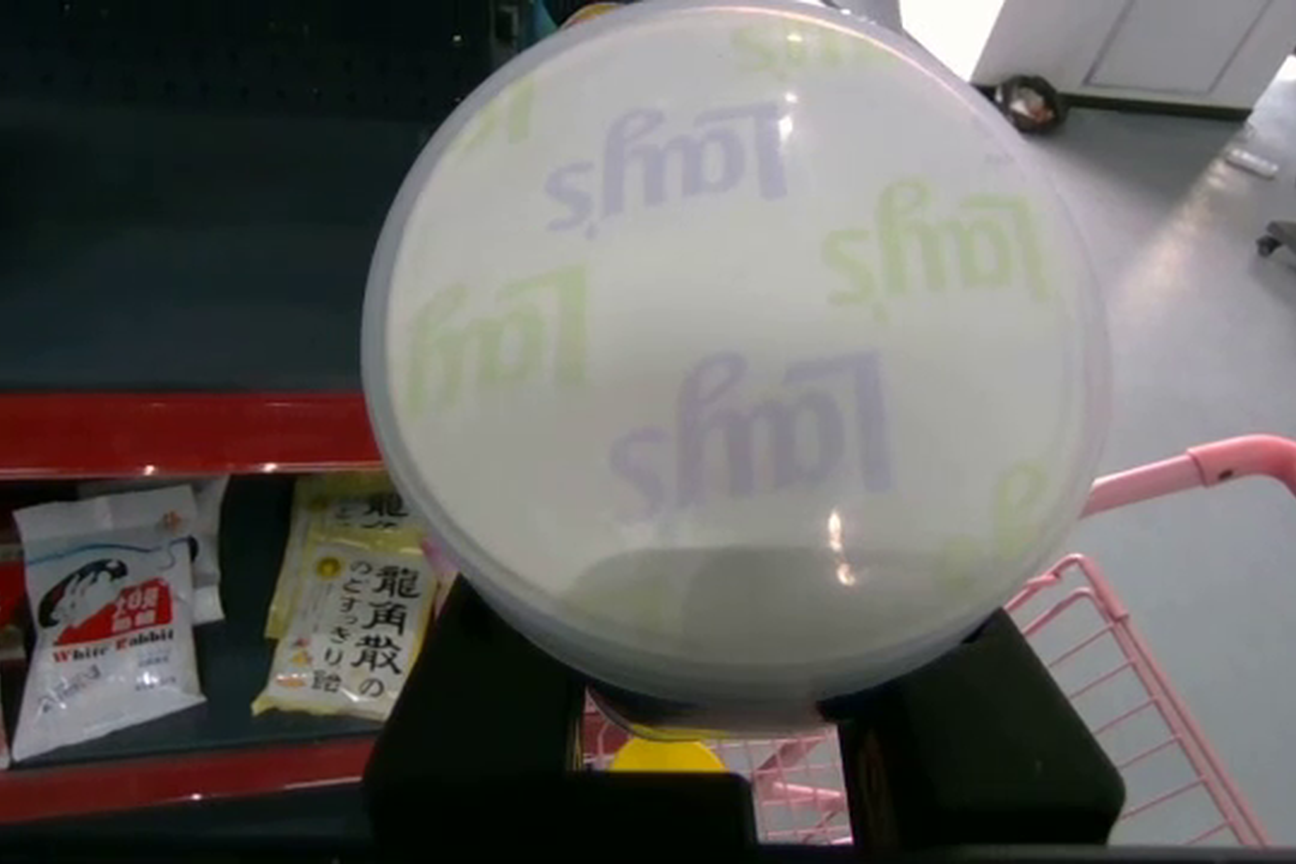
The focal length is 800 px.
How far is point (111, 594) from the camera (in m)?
0.682
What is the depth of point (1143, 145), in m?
3.151
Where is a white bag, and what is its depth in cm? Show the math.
Location: (109, 543)
Edges: (97, 497), (108, 734)
Apparent size = √((108 - 97)² + (734 - 497)²) = 237 px
Physical size ≈ 20.9 cm
Distance from the camera = focal length × physical size / apparent size = 800 × 20.9 / 237 = 70.5 cm
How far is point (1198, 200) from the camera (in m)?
2.845
